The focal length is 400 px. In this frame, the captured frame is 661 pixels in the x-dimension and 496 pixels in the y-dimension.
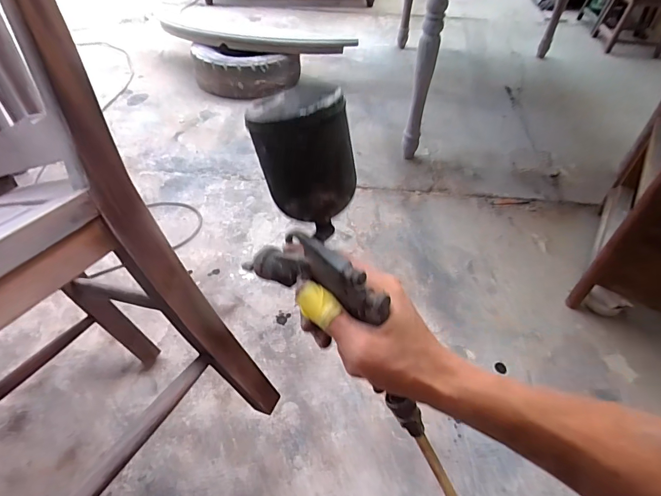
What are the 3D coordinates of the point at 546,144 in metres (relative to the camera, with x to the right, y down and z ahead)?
(1.018, -0.489, 1.865)

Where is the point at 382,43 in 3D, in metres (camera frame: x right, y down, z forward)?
(0.349, -1.361, 2.629)

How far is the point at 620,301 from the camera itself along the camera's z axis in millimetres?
1095

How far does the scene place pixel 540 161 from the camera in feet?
5.807

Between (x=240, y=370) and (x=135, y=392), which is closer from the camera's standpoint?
(x=240, y=370)

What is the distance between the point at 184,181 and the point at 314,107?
50.58 inches

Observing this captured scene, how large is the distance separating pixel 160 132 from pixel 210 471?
1.364 metres

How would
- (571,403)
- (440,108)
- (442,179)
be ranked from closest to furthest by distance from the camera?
(571,403) → (442,179) → (440,108)

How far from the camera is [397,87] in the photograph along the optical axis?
2.048m

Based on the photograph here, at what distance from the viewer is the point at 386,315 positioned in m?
0.288

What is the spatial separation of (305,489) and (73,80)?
2.499 feet

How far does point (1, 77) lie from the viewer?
1.687 feet

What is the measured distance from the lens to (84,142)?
420 millimetres

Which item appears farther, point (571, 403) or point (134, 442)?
point (134, 442)

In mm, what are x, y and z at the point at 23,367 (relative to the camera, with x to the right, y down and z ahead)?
(-562, 218, 721)

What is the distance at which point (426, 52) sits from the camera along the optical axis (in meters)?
1.315

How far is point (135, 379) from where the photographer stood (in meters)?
0.910

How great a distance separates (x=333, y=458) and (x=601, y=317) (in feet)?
3.005

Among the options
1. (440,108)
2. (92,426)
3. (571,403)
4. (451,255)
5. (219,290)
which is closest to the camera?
(571,403)

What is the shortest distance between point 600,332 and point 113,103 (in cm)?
205.0

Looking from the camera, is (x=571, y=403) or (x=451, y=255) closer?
(x=571, y=403)

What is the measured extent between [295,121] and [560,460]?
11.98 inches

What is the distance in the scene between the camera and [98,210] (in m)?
0.443
